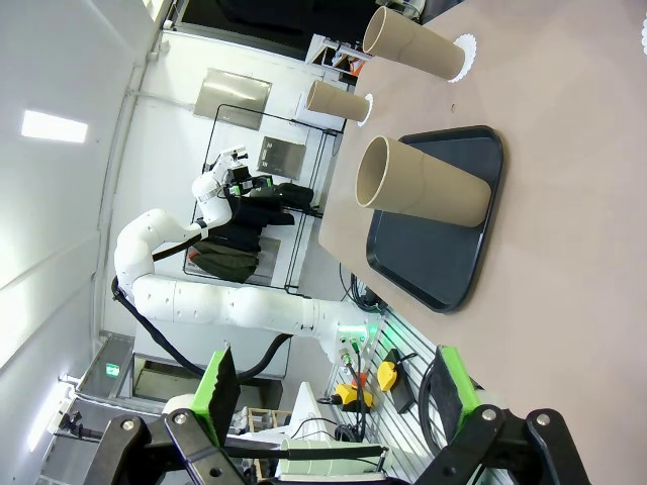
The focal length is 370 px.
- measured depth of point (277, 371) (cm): 459.8
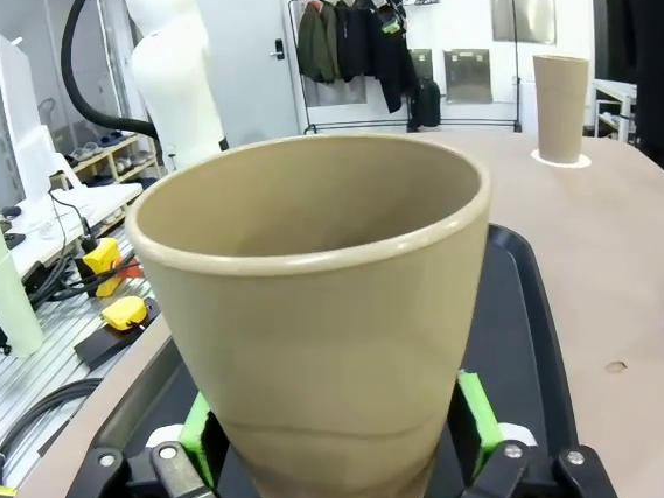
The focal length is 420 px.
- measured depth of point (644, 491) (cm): 14.6
